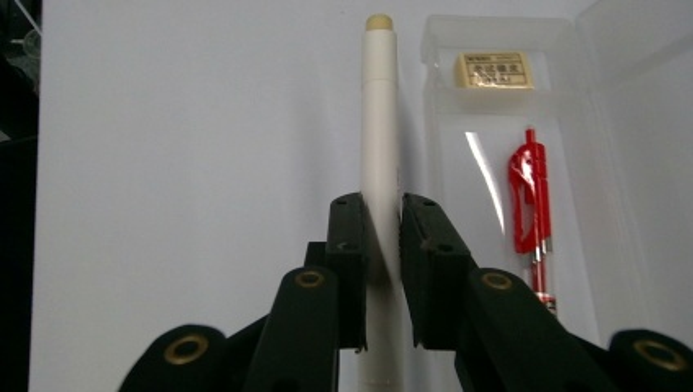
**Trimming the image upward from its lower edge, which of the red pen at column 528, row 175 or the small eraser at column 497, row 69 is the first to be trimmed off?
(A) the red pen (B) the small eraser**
(A)

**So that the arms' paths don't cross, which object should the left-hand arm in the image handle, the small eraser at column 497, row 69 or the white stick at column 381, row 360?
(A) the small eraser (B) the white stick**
(B)

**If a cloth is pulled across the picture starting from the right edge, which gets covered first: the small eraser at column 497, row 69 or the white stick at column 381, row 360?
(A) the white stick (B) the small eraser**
(B)

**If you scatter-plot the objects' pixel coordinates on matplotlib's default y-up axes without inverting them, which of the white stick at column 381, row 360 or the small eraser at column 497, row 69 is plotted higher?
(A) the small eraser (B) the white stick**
(B)

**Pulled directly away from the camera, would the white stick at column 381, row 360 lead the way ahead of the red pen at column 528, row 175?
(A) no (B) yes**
(A)

